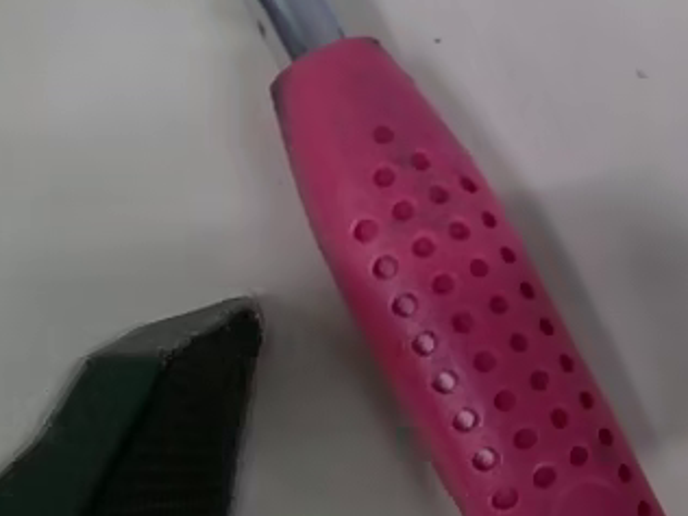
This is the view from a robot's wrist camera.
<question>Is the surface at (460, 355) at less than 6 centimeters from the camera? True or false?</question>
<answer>false</answer>
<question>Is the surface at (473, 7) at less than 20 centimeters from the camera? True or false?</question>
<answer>true</answer>
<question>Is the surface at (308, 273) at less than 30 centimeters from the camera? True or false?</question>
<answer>true</answer>
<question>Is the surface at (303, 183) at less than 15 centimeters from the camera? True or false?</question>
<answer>true</answer>
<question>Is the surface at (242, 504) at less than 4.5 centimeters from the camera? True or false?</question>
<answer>false</answer>
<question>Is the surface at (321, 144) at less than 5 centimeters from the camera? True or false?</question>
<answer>false</answer>
